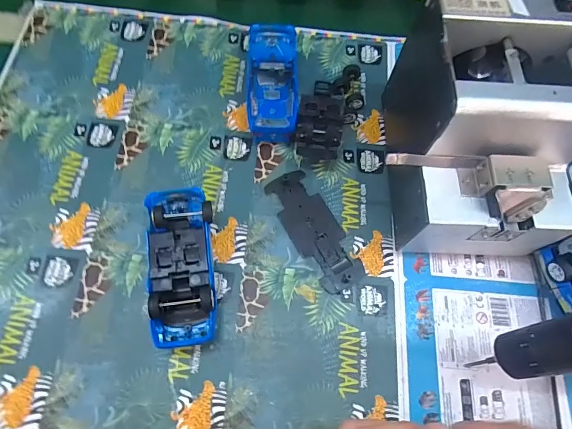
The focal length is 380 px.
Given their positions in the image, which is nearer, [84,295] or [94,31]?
[84,295]

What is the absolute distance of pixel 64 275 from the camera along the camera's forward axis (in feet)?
1.094

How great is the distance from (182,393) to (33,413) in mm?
114

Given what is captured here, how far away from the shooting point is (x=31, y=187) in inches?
14.20

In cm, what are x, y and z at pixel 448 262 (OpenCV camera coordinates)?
(15.4, 4.6, 35.9)

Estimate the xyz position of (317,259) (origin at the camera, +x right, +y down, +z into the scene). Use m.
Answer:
(0.029, 0.042, 0.349)

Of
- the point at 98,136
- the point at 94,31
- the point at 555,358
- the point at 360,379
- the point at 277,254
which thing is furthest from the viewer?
the point at 94,31

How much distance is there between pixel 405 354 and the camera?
32.5 cm

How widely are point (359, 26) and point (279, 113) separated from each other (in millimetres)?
222

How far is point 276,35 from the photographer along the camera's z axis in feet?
1.364

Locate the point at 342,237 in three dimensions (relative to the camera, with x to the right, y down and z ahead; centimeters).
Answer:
(5.4, 2.2, 36.2)

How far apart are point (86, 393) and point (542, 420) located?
1.213 feet

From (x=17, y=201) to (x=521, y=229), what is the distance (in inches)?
17.47

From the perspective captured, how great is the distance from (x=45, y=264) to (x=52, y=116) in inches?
6.33

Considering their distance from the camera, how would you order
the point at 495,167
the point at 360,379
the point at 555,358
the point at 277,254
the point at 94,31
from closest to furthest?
1. the point at 555,358
2. the point at 495,167
3. the point at 360,379
4. the point at 277,254
5. the point at 94,31

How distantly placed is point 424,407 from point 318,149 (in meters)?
0.247

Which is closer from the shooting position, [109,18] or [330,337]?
[330,337]

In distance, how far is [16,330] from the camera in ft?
1.030

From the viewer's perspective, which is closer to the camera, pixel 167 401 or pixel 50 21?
pixel 167 401

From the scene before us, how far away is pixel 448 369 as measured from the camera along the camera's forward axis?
323 mm

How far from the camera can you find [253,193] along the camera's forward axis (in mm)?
375

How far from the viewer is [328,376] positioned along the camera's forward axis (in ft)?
1.031

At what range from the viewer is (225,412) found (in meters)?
0.302
